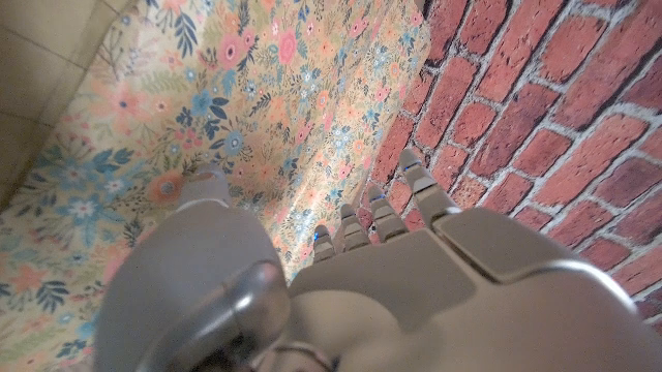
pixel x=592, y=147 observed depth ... 16.4 in
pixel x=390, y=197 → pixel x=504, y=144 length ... 11.2 in
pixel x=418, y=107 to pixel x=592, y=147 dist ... 12.2 in
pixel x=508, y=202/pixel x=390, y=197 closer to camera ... pixel x=508, y=202
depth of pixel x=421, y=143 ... 22.1 in
